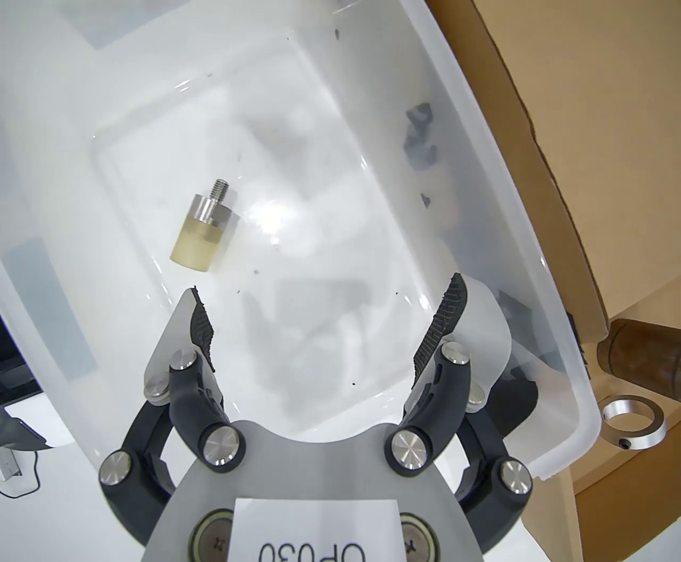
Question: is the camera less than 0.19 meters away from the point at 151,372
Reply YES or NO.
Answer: YES

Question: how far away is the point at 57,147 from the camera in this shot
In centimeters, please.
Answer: 17.8

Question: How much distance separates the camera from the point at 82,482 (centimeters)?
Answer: 45.1

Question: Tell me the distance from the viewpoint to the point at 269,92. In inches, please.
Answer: 6.9

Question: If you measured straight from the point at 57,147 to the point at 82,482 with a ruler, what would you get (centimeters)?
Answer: 61.8

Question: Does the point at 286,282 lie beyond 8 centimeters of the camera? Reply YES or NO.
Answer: YES

